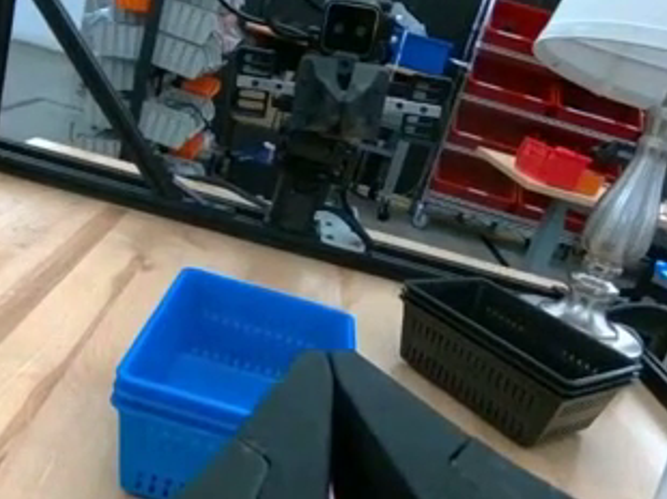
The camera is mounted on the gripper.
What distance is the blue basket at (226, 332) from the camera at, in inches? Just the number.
17.6
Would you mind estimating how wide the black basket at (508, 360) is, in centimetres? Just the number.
15.6
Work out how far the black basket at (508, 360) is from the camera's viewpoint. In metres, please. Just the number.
0.478
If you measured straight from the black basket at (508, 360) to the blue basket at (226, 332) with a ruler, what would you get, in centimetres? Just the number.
19.6
